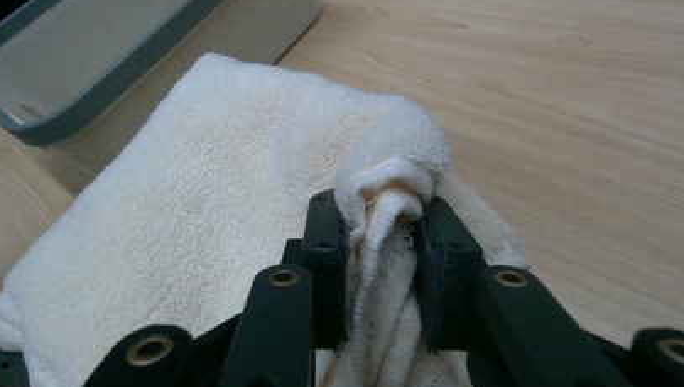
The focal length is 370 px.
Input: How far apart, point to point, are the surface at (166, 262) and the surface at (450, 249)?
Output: around 8.9 centimetres
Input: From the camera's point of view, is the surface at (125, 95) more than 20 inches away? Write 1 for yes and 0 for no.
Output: 0
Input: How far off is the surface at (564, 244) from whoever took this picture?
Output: around 17.7 centimetres
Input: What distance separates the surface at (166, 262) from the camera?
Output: around 11.6 centimetres
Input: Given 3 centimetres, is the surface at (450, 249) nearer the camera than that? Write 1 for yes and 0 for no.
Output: 0
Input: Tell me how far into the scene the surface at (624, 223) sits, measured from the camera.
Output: around 17.5 centimetres
